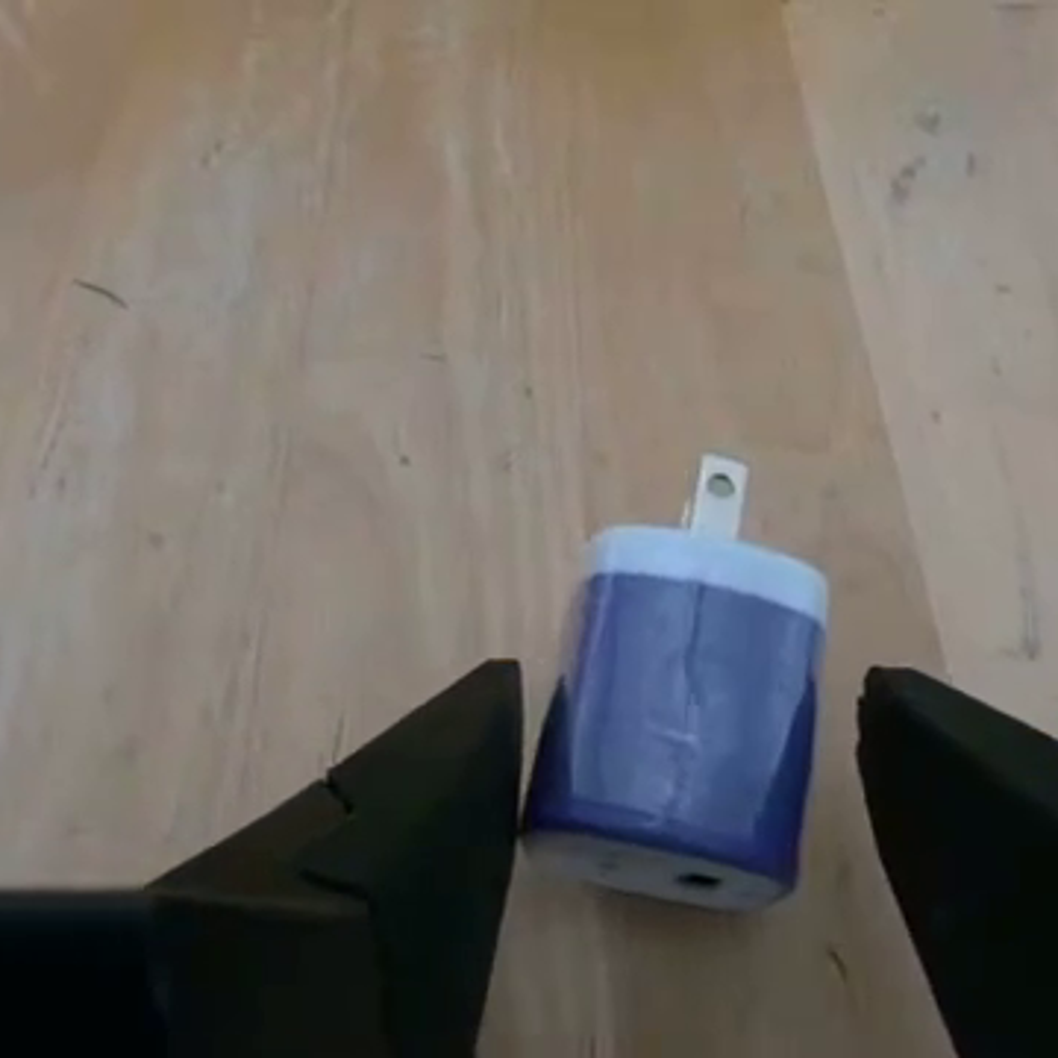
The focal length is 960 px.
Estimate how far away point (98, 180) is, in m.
0.181
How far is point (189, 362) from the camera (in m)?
0.157
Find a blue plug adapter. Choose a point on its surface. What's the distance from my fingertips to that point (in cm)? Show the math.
Where the fingertips would meet: at (689, 696), depth ~ 10.9 cm
Blue plug adapter: at (677, 715), depth ~ 9.3 cm
Ahead = object depth - fingertip depth = 9.3 - 10.9 = -1.6 cm
Right of the fingertips ~ -0.3 cm
Down from the fingertips ~ -0.1 cm
Straight-line distance = sqrt(ahead**2 + right**2 + down**2) = sqrt((-1.6)**2 + (-0.3)**2 + (-0.1)**2) = 1.6 cm
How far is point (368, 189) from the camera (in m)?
0.178
